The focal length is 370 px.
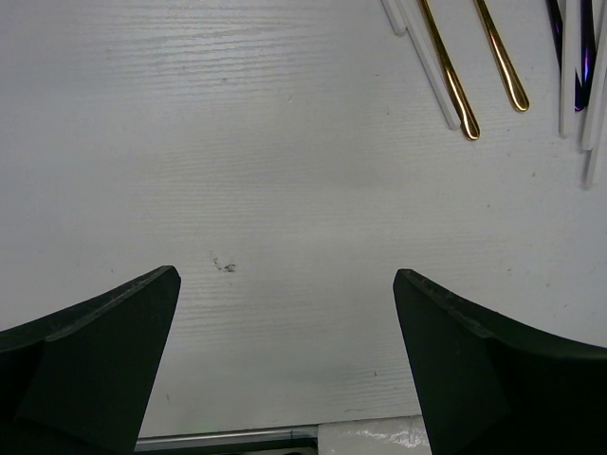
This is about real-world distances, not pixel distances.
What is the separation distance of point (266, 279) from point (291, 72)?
0.145 metres

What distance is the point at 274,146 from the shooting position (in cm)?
25.5

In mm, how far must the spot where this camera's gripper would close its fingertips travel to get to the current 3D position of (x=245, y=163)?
129

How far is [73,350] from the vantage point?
0.268 ft

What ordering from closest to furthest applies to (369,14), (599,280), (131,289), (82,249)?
(131,289) → (369,14) → (82,249) → (599,280)

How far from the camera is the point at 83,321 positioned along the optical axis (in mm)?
88

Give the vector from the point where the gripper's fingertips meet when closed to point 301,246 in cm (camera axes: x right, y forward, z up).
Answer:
(0.6, 12.1, 0.7)

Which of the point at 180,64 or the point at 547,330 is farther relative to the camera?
the point at 547,330

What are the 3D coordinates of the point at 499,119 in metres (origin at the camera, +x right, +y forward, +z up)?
(0.141, 0.259, 0.080)

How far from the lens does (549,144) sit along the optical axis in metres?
0.265

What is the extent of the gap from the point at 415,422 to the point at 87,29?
375mm

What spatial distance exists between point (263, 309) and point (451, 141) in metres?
0.183

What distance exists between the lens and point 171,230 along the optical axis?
0.263m

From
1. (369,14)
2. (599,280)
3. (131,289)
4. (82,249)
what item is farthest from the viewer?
(599,280)

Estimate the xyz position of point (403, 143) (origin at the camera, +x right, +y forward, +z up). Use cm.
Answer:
(7.3, 25.9, 6.3)

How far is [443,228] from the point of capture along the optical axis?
0.895 ft

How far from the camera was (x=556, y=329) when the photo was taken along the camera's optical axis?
0.964 feet

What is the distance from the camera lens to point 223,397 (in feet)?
0.953

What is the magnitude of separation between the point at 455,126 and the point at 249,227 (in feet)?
0.530

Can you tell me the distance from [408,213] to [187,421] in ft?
0.776

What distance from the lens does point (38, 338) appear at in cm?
7.6

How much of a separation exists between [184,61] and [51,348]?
21.7 centimetres

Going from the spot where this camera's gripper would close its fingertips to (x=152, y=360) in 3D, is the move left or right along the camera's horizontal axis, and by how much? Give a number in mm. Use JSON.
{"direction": "left", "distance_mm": 45}

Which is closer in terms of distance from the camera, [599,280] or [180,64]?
[180,64]

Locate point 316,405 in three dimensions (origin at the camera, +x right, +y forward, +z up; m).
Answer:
(0.013, 0.296, -0.138)

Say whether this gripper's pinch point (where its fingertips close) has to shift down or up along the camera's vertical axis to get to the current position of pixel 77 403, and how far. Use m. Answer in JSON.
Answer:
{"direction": "down", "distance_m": 0.022}
